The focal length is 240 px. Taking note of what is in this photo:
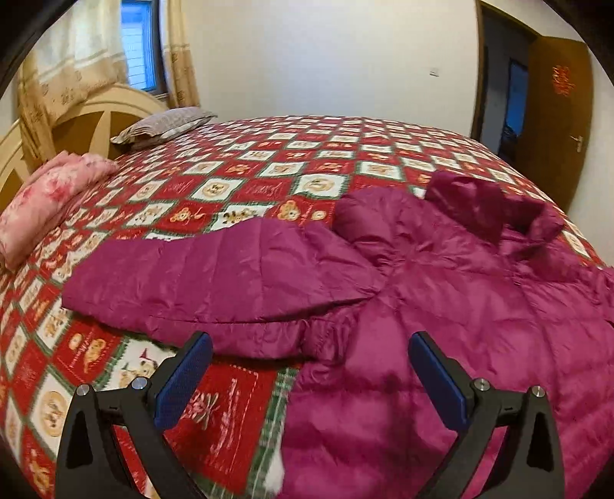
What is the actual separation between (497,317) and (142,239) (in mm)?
410

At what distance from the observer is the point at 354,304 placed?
0.531 feet

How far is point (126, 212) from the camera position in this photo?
354 mm

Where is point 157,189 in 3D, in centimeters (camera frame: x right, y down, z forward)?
(-32.4, -16.0, 41.1)

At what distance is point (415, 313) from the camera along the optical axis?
159 mm

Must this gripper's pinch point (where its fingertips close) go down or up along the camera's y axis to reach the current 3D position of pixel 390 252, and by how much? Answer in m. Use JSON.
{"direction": "up", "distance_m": 0.044}

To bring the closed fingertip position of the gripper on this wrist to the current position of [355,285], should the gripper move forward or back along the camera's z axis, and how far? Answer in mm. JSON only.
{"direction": "forward", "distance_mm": 42}

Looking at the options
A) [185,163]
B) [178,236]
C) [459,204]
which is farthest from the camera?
[185,163]

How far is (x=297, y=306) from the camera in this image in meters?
0.159

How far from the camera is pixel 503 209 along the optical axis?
0.198 meters

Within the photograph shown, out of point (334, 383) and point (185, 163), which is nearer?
point (334, 383)

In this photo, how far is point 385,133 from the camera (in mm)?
733

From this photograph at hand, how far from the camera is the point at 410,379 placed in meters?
0.122

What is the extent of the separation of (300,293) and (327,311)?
2.3 cm

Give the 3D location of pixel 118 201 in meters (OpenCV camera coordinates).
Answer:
(-0.446, -0.146, 0.404)

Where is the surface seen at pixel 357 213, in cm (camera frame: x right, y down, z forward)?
(4.6, -4.7, 21.7)

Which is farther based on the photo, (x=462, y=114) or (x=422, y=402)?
(x=462, y=114)

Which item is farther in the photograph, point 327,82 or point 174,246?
point 327,82

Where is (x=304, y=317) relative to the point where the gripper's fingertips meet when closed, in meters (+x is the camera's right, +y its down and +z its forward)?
(-0.003, 0.002, 0.028)

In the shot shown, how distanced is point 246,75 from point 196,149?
1541 mm

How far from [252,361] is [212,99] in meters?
2.337

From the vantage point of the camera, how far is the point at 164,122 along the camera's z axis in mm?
890

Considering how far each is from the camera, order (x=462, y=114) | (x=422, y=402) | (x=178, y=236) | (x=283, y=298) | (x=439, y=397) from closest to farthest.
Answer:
(x=439, y=397) < (x=422, y=402) < (x=283, y=298) < (x=178, y=236) < (x=462, y=114)

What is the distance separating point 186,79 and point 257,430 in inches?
78.90

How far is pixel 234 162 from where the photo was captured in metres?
0.487

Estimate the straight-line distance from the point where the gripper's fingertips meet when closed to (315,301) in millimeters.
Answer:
32

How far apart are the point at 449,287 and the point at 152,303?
0.269 meters
